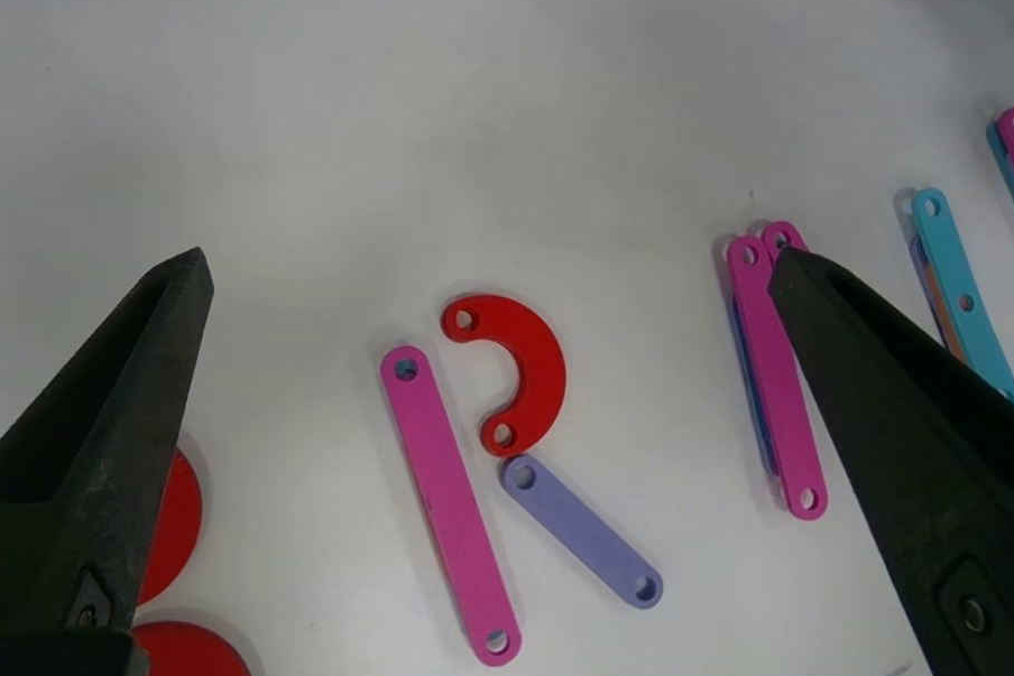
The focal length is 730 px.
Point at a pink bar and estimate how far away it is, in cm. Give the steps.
Position in the image: (409, 386)
Opposite edges: (397, 347), (503, 664)
Apparent span = √((503 − 397)² + (664 − 347)²) = 334 px
Real span ≈ 13.2 cm
Distance from the camera = focal length × real span ÷ apparent span = 730 × 13.2 ÷ 334 = 28.9 cm
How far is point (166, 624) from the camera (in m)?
0.263
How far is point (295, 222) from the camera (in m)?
0.301
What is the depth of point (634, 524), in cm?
31.2
